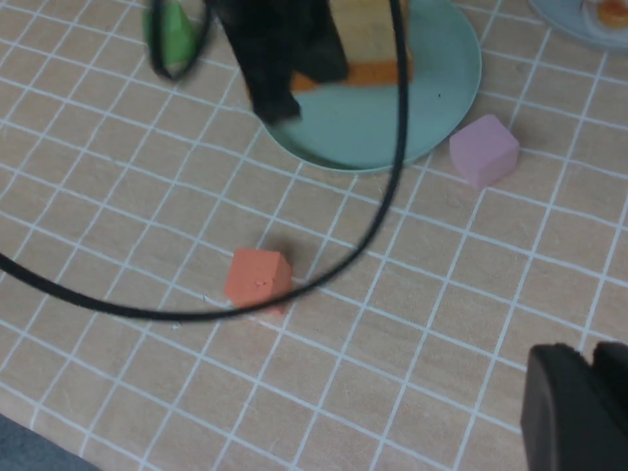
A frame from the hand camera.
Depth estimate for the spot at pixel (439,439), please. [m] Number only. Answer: 0.391
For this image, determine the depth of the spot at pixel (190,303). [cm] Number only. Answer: 46.8
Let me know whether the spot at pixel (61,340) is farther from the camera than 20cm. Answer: Yep.
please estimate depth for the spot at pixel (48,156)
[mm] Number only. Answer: 556
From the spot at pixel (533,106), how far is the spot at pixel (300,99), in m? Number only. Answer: 0.198
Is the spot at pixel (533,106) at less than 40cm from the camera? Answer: Nope.
